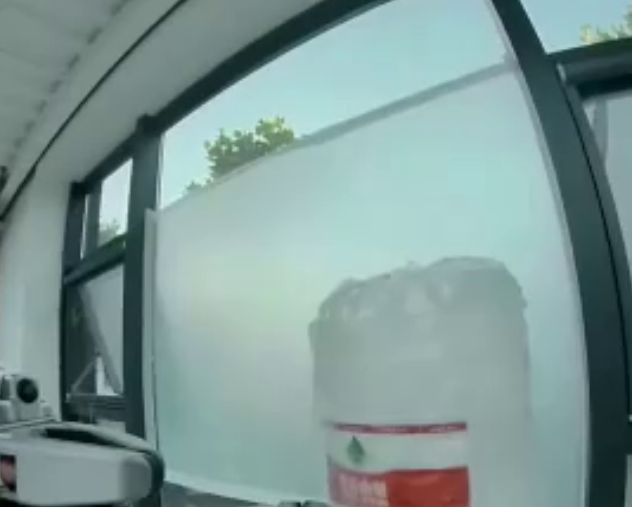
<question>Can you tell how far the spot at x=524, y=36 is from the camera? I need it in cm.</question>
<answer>approximately 84 cm</answer>
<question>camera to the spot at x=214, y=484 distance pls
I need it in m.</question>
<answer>approximately 1.15 m</answer>
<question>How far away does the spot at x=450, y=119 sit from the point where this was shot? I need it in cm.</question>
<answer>approximately 100 cm</answer>
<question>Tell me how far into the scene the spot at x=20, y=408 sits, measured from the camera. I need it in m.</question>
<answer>approximately 0.18 m</answer>
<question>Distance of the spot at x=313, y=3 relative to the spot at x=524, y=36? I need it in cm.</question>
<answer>approximately 87 cm</answer>
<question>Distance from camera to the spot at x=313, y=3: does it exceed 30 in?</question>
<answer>yes</answer>
